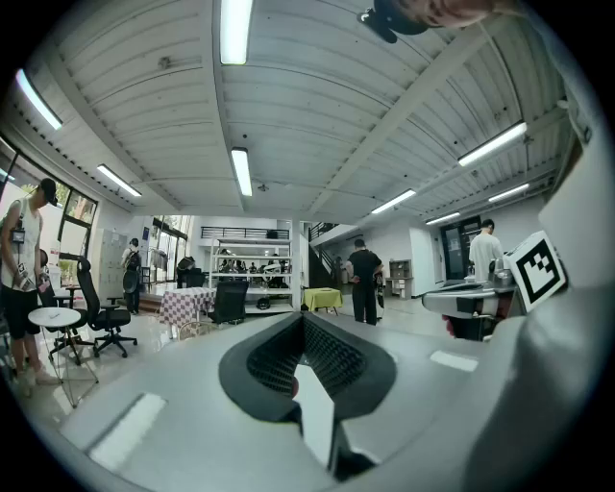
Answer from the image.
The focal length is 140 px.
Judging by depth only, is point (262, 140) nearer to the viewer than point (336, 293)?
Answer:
yep
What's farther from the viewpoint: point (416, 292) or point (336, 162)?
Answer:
point (416, 292)
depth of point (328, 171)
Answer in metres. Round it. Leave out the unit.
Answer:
2.5
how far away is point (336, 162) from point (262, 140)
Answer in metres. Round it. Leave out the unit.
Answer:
1.3
